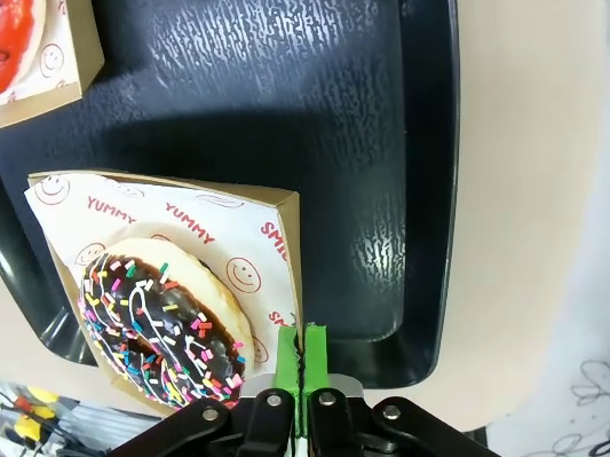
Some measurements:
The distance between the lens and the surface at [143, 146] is 0.199 m.
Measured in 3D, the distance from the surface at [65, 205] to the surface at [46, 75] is 0.069 m.
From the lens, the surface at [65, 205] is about 0.158 m away.
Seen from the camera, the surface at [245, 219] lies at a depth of 0.141 m.
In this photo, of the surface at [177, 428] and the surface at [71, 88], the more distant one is the surface at [71, 88].
